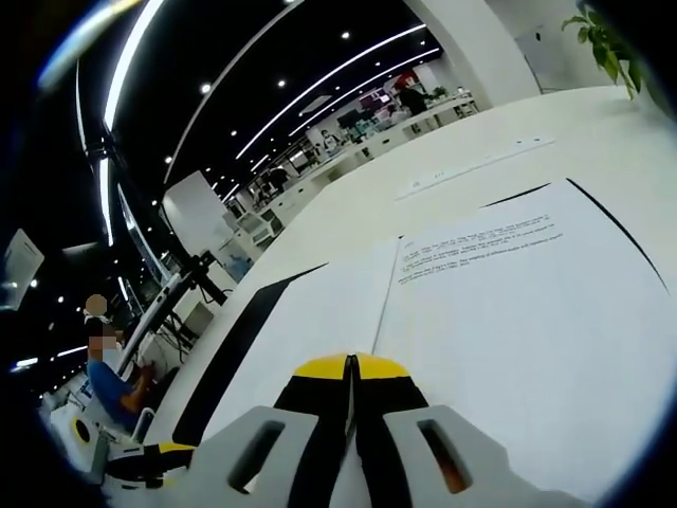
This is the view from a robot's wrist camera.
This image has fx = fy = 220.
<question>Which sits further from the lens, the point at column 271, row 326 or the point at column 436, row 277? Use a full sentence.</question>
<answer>In this photo, of the point at column 436, row 277 and the point at column 271, row 326, the more distant one is the point at column 271, row 326.</answer>
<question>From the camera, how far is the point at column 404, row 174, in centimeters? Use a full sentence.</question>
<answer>Looking through the camera, the point at column 404, row 174 is about 45 centimetres away.</answer>
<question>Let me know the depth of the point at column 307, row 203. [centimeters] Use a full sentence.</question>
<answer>The distance between the camera and the point at column 307, row 203 comes out to 254 centimetres.</answer>
